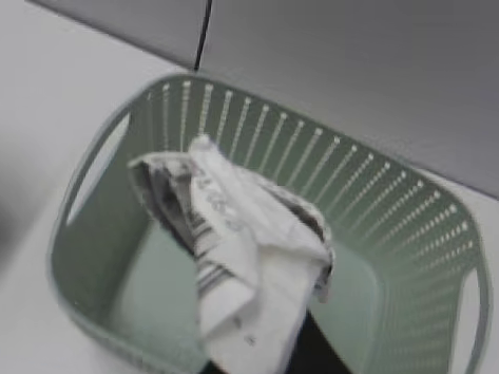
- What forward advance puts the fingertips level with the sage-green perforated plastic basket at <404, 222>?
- roughly 19.6 centimetres
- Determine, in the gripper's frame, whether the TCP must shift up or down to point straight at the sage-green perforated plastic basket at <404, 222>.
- down
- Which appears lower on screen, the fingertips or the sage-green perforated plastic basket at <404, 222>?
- the fingertips
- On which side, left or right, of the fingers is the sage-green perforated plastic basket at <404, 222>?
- right
